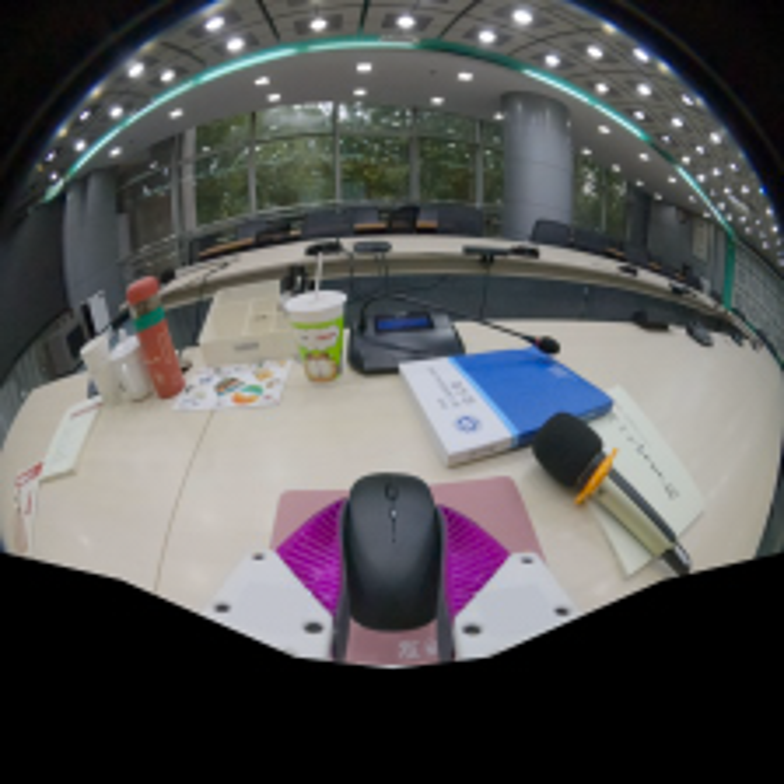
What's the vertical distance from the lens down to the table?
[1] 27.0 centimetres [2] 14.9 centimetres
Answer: [1]
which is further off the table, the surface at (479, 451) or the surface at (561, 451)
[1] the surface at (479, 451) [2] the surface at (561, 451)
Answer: [2]
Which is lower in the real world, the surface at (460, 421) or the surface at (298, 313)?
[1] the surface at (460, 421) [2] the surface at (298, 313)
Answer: [1]
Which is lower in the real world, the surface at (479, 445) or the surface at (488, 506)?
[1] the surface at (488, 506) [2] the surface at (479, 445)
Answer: [1]
